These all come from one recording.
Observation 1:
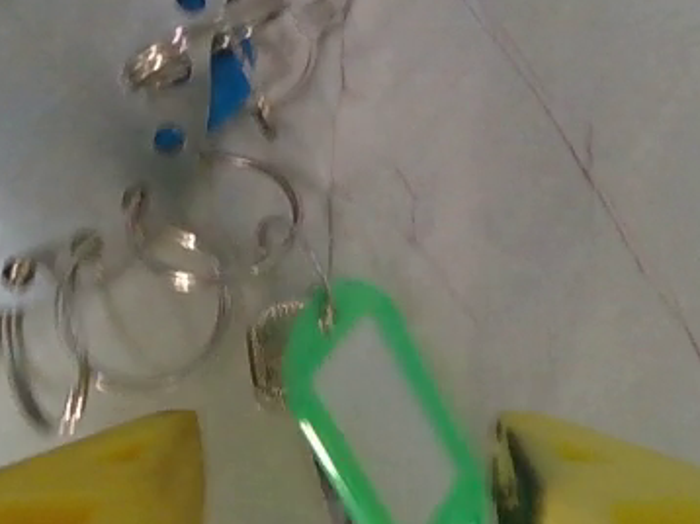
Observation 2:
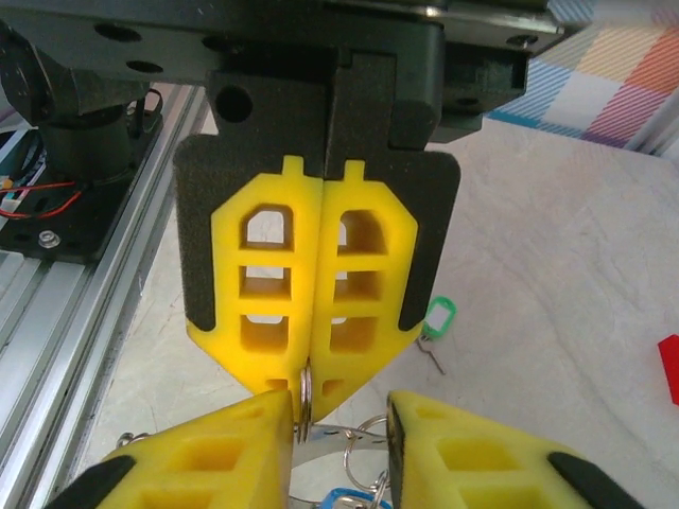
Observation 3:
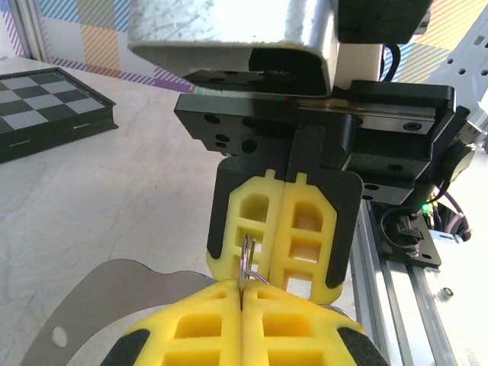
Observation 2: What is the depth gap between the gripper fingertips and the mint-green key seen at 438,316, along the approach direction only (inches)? 9
